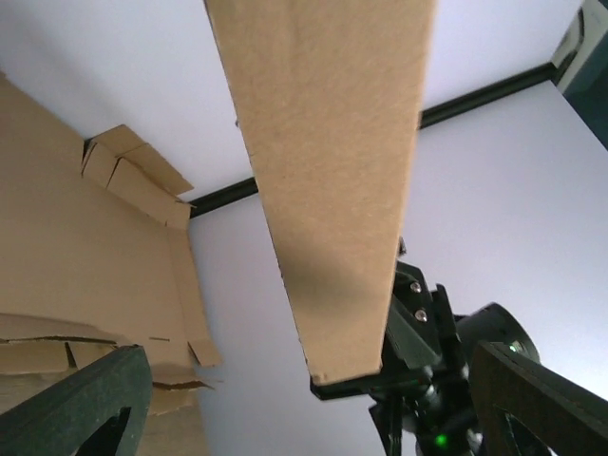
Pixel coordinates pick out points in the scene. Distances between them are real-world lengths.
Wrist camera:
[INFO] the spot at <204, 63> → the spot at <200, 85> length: 4.4 cm
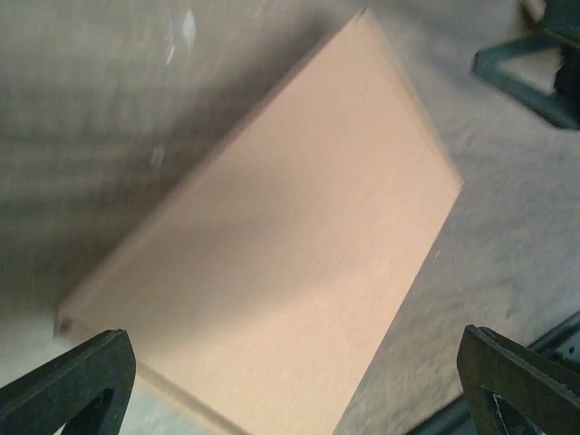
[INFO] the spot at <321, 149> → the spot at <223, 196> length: 5.5 cm
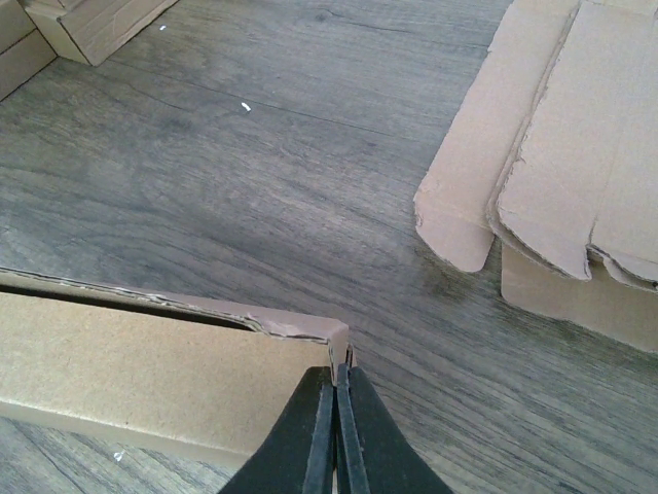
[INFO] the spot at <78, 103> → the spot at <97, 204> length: 14.2 cm
